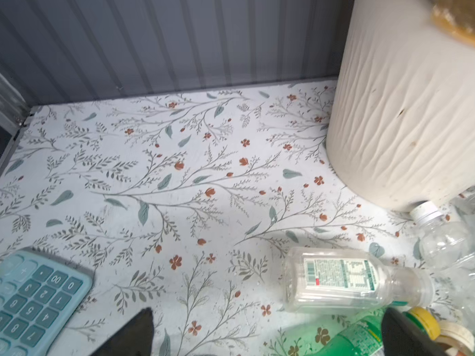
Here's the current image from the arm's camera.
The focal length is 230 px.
Q1. If the hand sits mid-frame, which side of it, left or right, has more room to spare because of the light-blue calculator at pixel (10,315)?
A. right
B. left
A1. A.

Q2. Would the light-blue calculator at pixel (10,315) survive a crop that discards the right half of the image?
A. yes
B. no
A2. A.

